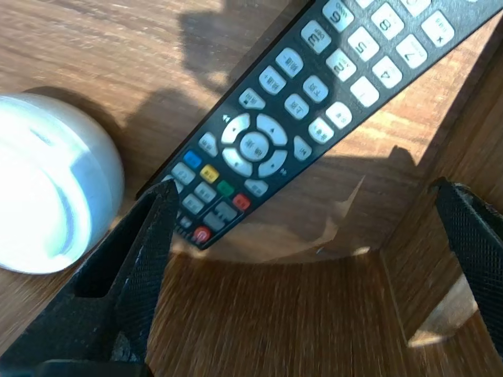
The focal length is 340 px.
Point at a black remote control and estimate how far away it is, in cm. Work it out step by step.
Position in the image: (318, 89)
Edges: (278, 36), (353, 129)
Apparent span = sqrt((353 - 278)^2 + (129 - 36)^2) = 119 px
True span ≈ 4.7 cm
Depth = focal length * true span / apparent span = 340 * 4.7 / 119 = 13.4 cm
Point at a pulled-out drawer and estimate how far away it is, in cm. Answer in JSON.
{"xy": [484, 120], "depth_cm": 12.9}
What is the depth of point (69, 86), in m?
0.168
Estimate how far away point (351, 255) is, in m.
0.192
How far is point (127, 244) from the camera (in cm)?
8.4
